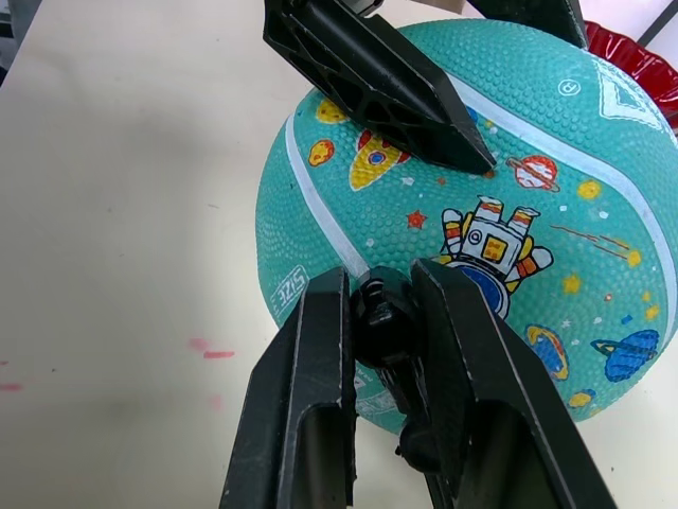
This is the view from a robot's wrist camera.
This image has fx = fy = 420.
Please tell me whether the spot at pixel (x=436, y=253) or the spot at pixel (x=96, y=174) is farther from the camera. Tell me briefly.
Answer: The spot at pixel (x=96, y=174) is the farther one.
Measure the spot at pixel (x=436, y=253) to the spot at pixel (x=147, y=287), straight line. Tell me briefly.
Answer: They're about 17.4 centimetres apart.
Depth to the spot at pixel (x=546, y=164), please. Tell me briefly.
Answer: The depth is 11.2 centimetres.
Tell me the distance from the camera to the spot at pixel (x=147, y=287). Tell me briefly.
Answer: The camera is 22.5 centimetres from the spot at pixel (x=147, y=287).
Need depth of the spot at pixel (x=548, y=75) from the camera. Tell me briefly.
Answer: 12.0 centimetres or so.
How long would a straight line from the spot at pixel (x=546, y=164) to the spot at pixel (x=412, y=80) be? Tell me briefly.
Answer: The distance is about 4.3 centimetres.
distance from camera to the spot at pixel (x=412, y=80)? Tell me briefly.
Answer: 11.0 centimetres, roughly.
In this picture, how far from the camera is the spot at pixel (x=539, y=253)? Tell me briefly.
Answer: It's about 10.7 centimetres away.
